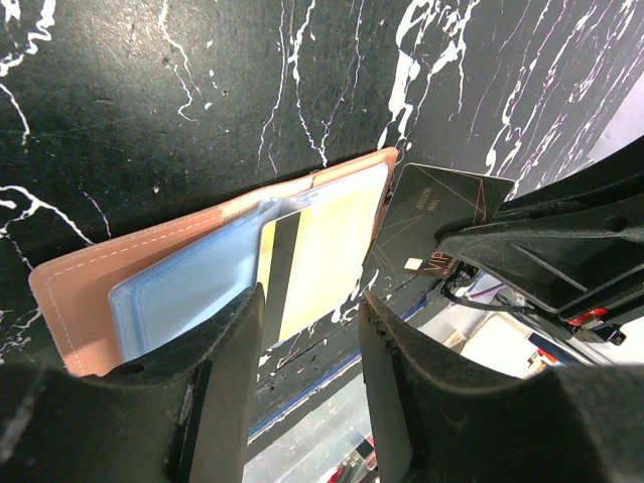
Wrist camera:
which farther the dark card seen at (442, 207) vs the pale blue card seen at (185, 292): the dark card
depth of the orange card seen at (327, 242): 186 mm
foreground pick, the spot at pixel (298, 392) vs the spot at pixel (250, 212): the spot at pixel (250, 212)
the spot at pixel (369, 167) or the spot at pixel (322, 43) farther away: the spot at pixel (369, 167)
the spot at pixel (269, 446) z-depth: 349 mm
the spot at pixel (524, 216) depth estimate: 207 mm
